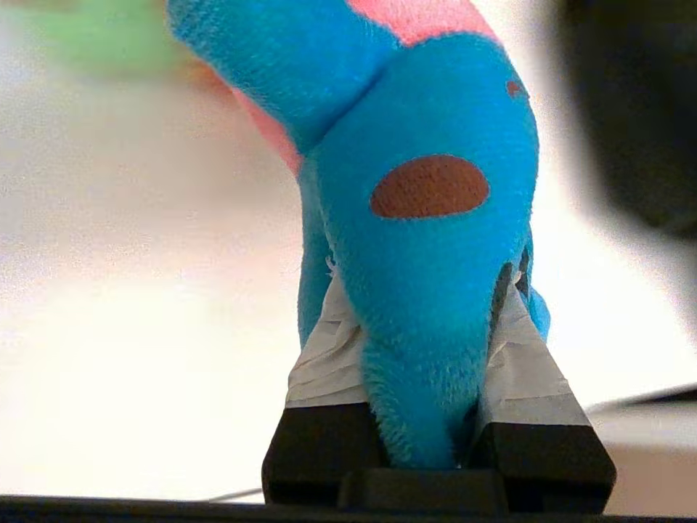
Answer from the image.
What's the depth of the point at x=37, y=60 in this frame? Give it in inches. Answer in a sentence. The depth of the point at x=37, y=60 is 11.1 inches.
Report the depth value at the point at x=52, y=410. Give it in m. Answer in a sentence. From where the picture was taken, the point at x=52, y=410 is about 0.223 metres away.
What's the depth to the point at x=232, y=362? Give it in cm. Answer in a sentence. The point at x=232, y=362 lies at roughly 25.4 centimetres from the camera.
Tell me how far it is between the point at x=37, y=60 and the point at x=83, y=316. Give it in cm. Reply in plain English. Straight-line distance, the point at x=37, y=60 to the point at x=83, y=316: 15.7 centimetres.
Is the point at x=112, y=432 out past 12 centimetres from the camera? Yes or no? yes
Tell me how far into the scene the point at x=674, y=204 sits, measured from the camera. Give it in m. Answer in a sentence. In camera coordinates, the point at x=674, y=204 has a depth of 0.322 metres.
